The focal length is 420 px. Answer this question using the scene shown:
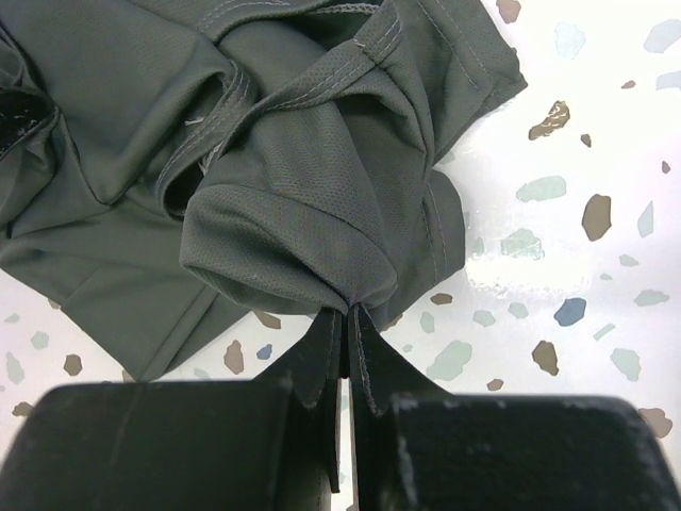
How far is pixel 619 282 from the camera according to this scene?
19.1 cm

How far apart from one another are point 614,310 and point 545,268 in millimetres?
38

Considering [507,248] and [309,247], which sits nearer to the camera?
[309,247]

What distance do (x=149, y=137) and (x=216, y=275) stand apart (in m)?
0.080

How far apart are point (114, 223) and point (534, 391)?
0.223m

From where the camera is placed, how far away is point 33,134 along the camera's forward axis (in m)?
0.193

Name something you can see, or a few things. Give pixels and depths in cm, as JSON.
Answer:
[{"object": "t-shirt", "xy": [288, 235], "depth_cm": 12.9}]

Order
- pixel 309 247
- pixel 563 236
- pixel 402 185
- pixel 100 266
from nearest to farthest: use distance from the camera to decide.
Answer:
pixel 309 247, pixel 402 185, pixel 563 236, pixel 100 266

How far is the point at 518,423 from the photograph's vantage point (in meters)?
0.032

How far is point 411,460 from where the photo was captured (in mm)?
30

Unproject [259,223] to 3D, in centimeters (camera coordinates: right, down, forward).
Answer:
(-2.8, -1.2, 13.1)

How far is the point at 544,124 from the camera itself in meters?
0.179

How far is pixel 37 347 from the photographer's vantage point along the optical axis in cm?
25.6

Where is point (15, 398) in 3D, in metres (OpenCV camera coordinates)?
(-0.218, 0.089, 0.270)

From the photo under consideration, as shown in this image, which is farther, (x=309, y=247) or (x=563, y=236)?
(x=563, y=236)

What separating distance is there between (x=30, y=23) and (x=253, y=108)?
127 millimetres

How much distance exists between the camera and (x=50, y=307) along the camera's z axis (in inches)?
9.69

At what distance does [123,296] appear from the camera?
0.223 m
